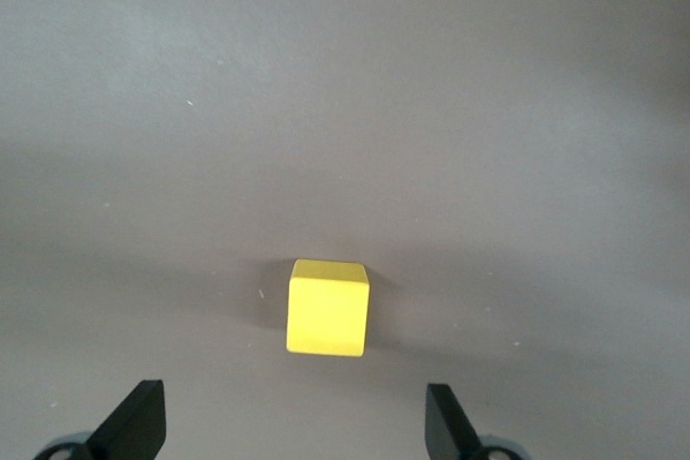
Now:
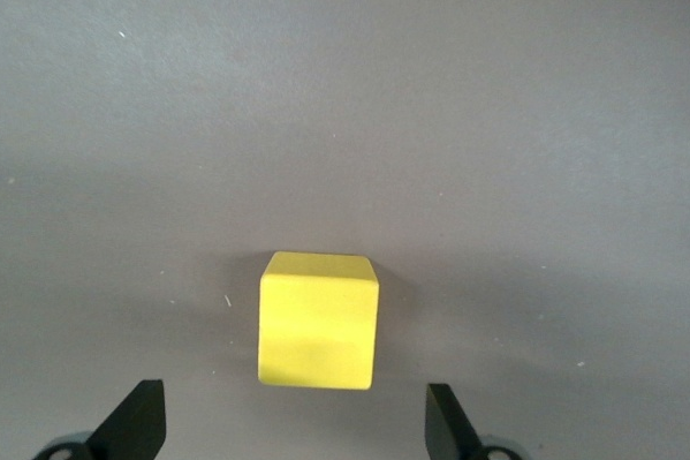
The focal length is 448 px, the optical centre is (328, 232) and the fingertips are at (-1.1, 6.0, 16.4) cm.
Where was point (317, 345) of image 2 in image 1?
[327, 326]
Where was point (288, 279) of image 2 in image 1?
[307, 281]
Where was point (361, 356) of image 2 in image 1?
[356, 333]
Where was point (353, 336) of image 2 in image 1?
[351, 320]
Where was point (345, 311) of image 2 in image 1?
[345, 304]
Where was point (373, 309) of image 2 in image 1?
[365, 303]
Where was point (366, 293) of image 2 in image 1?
[361, 292]
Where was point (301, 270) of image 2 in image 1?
[316, 274]
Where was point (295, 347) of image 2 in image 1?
[312, 327]
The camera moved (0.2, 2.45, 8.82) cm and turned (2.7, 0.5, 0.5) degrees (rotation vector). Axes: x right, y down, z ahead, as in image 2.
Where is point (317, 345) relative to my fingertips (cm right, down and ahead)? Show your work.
In image 1: (327, 326)
Lens distortion: small
With the camera's turn undone = (327, 326) rotated by (-2.7, -0.5, -0.5) degrees = (324, 348)
Disparity in x = 324 − 317 = 7 px, too small to triangulate
Estimated depth ≈ 18.7 cm
Right of the camera = (x − centre x) × depth ÷ focal length = (317 − 328) × 18.7 ÷ 448 = -0.5 cm
Down from the camera = (y − centre y) × depth ÷ focal length = (345 − 232) × 18.7 ÷ 448 = 4.7 cm
From the fingertips = (right, down, depth) − fingertips = (-0.5, 4.7, 18.7) − (-1.1, 6.0, 16.4) = (0.6, -1.3, 2.3) cm
Is that point where the fingertips would close? no
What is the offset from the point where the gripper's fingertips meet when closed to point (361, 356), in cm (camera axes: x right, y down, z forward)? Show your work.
In image 1: (356, 333)
Lens distortion: small
With the camera's turn undone = (356, 333) rotated by (-2.7, -0.5, -0.5) degrees = (353, 355)
Disparity in x = 353 − 361 = -8 px, too small to triangulate
Estimated depth ≈ 18.7 cm
Right of the camera = (x − centre x) × depth ÷ focal length = (361 − 328) × 18.7 ÷ 448 = 1.4 cm
Down from the camera = (y − centre y) × depth ÷ focal length = (356 − 232) × 18.7 ÷ 448 = 5.2 cm
From the fingertips = (right, down, depth) − fingertips = (1.4, 5.2, 18.7) − (-1.1, 6.0, 16.4) = (2.5, -0.8, 2.3) cm
Is that point where the fingertips would close? no
